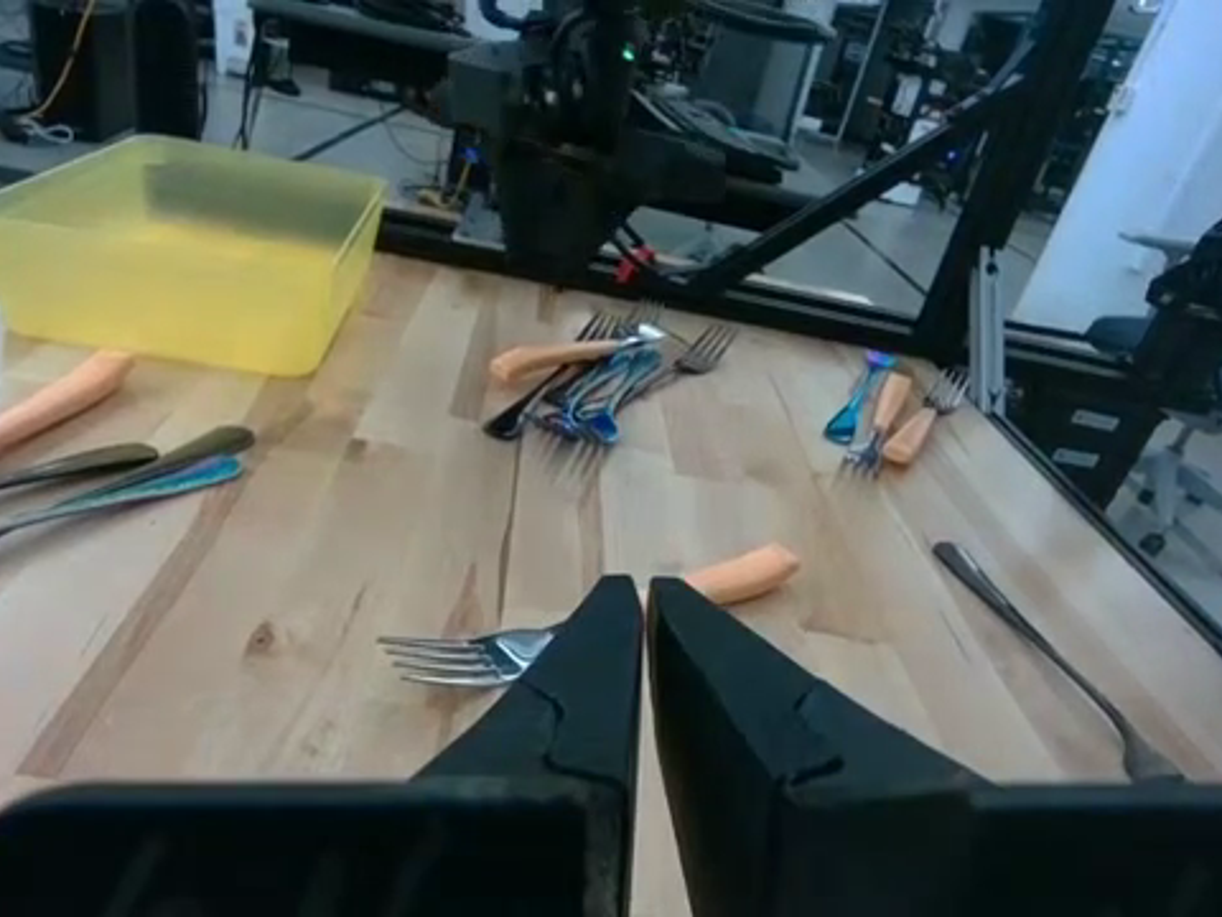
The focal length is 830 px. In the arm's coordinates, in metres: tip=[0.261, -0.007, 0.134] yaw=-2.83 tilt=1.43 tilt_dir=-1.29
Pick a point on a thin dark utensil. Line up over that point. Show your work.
Thin dark utensil: pixel (1149, 765)
Going straight down, the gripper lands: below the picture
Gap right in the picture ≈ 0.256 m
Gap up in the picture ≈ 0.146 m
Picture right, in the arm's axes = (cos(yaw), sin(yaw)) = (cos(-2.83), sin(-2.83)) = (-0.952, -0.307)
Picture up, in the arm's axes = (-sin(yaw), cos(yaw)) = (0.307, -0.952)
Move = gap right × picture right + gap up × picture up = 0.256 × (-0.952, -0.307) + 0.146 × (0.307, -0.952) = (-0.199, -0.218) m
Target = tip + move = (0.261, -0.007) + (-0.199, -0.218) = (0.062, -0.225) m
Length of the move = √((-0.199)² + (-0.218)²) = 0.295 m
Lined up to begin with (within 0.02 m)? 0.295 ≥ 0.02, so no
